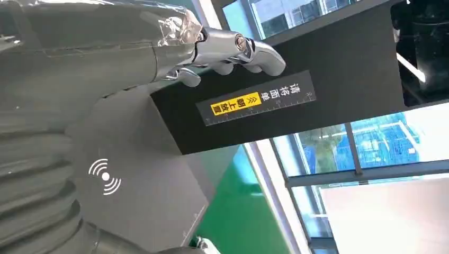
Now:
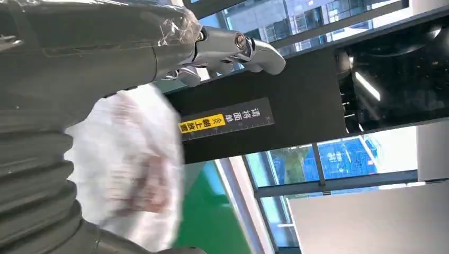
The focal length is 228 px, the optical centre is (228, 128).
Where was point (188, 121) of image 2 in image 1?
[221, 102]
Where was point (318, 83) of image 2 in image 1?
[370, 48]
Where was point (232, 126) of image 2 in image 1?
[268, 105]
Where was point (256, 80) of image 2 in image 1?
[295, 51]
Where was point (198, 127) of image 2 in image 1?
[232, 108]
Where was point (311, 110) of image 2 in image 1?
[361, 81]
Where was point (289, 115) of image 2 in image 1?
[334, 89]
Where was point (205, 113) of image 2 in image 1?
[238, 93]
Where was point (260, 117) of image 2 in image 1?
[300, 93]
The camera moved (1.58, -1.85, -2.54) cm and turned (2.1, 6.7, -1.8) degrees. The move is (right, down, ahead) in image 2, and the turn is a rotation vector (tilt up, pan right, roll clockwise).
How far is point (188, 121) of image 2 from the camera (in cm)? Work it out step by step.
In image 1: (221, 102)
Lens distortion: small
With the camera's turn undone = (221, 102) rotated by (-2.1, -6.7, 1.8) degrees = (195, 110)
Disparity in y = 110 - 121 = -11 px
Pixels from centre = 110 - 128 = -18 px
Depth = (focal length * move down - pixels from centre * move ahead) / disparity = (228 * (-1.85) - (-18) * (-2.54)) / (-11) = (-421.8 - 45.72) / (-11) = -467.52 / (-11) = 42.5 cm
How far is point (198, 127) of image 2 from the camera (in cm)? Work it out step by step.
In image 1: (232, 108)
Lens distortion: small
With the camera's turn undone = (232, 108) rotated by (-2.1, -6.7, 1.8) degrees = (206, 116)
Disparity in y = 116 - 127 = -11 px
Pixels from centre = 116 - 128 = -12 px
Depth = (focal length * move down - pixels from centre * move ahead) / disparity = (228 * (-1.85) - (-12) * (-2.54)) / (-11) = (-421.8 - 30.48) / (-11) = -452.28 / (-11) = 41.1 cm
